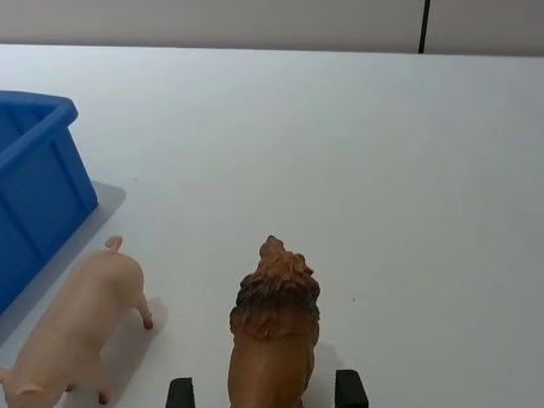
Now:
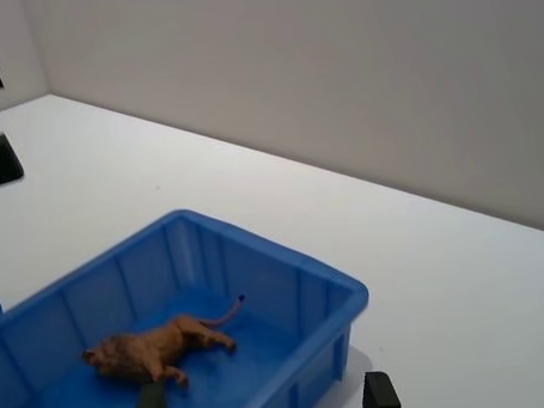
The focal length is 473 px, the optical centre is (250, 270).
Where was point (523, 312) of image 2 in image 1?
[268, 116]
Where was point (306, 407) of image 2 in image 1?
[53, 241]
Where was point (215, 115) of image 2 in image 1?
out of view
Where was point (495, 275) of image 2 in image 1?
[246, 94]
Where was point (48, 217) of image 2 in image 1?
out of view
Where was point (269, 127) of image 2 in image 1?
[21, 14]
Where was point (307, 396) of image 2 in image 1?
[46, 227]
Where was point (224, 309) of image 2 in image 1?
out of view
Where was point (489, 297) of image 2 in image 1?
[239, 111]
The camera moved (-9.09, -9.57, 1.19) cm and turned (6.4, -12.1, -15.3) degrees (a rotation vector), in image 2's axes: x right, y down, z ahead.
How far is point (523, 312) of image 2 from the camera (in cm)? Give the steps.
In image 1: (268, 116)
Lens distortion: small
With the camera's turn undone = (268, 116) rotated by (-6.4, 12.1, 15.3) degrees = (401, 191)
Parallax in x = 401 − 523 = -122 px
Pixels from centre = 401 − 250 = 151 px
Depth = (focal length × move right − pixels from centre × move ahead) ÷ parallax = (473 × (-9.09) − 151 × 1.19) ÷ (-122) = (-4299.57 − 179.69) ÷ (-122) = -4479.26 ÷ (-122) = 36.7 cm
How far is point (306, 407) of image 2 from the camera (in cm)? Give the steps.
In image 1: (53, 241)
Lens distortion: small
With the camera's turn undone = (53, 241) rotated by (-6.4, 12.1, 15.3) degrees = (169, 259)
Parallax in y = 259 − 407 = -148 px
Pixels from centre = 259 − 270 = -11 px
Depth = (focal length × move down − pixels from centre × move ahead) ÷ parallax = (473 × (-9.57) − (-11) × 1.19) ÷ (-148) = (-4526.61 − (-13.09)) ÷ (-148) = -4513.52 ÷ (-148) = 30.5 cm
